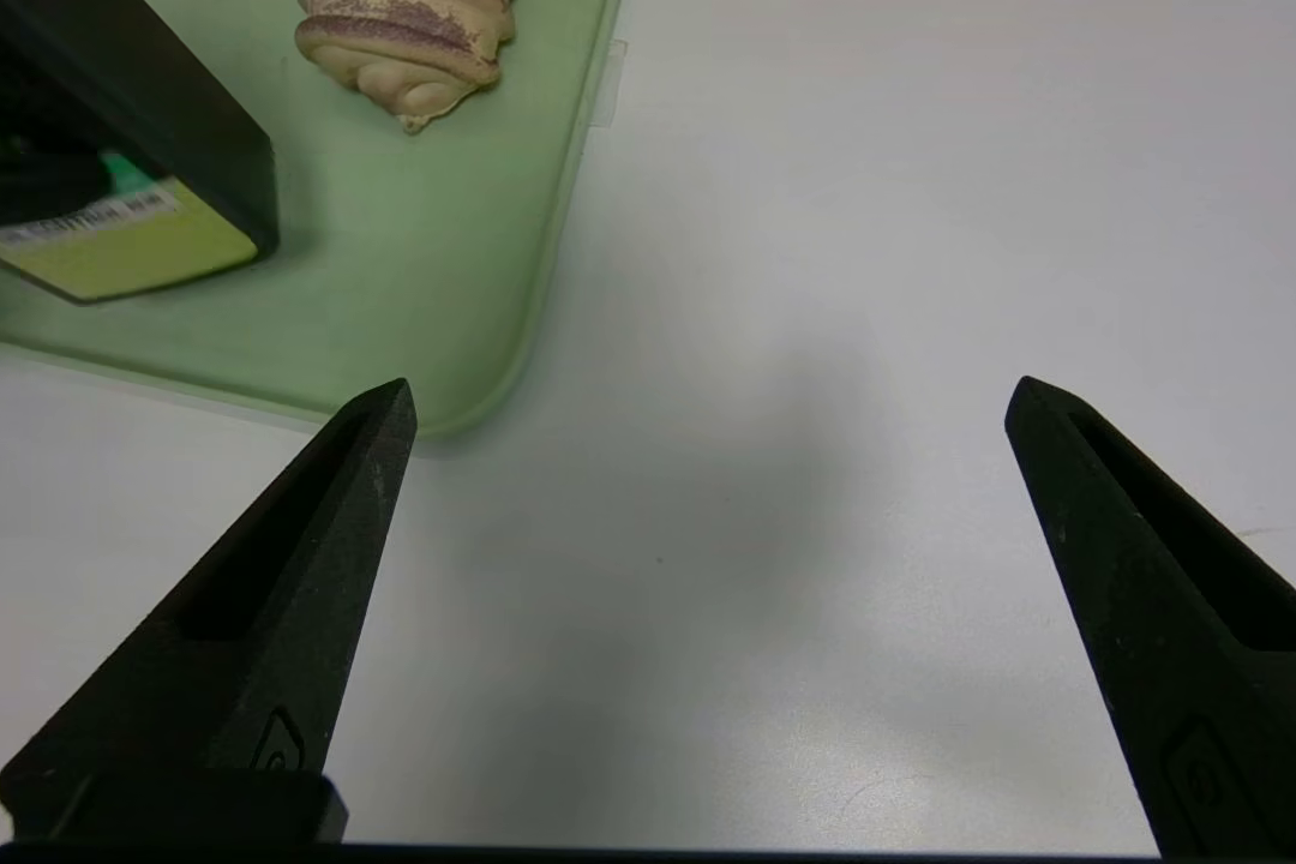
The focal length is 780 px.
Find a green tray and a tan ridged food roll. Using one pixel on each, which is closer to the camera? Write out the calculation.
Green tray: at (397, 292), depth: about 23.7 cm
Tan ridged food roll: at (408, 49), depth: about 21.5 cm
Depths: 21.5 < 23.7
Closer to the camera: tan ridged food roll
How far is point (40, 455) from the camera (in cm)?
24.1
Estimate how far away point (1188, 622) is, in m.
0.072
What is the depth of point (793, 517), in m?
0.218
